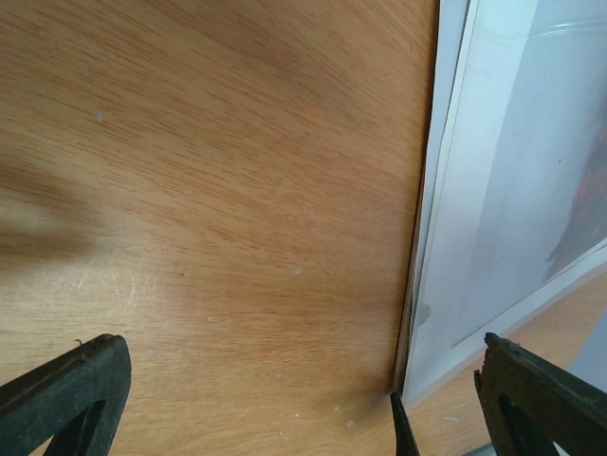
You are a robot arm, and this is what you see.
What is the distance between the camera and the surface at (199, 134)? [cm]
About 12.0 cm from the camera.
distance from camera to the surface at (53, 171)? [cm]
I'd estimate 10.1 cm.
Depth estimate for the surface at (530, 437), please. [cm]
Maybe 7.8 cm.
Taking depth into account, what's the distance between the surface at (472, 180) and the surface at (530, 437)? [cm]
Somewhere around 16.6 cm.
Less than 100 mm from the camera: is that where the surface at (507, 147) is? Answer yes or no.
No
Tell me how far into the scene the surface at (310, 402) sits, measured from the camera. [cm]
21.5 cm from the camera.
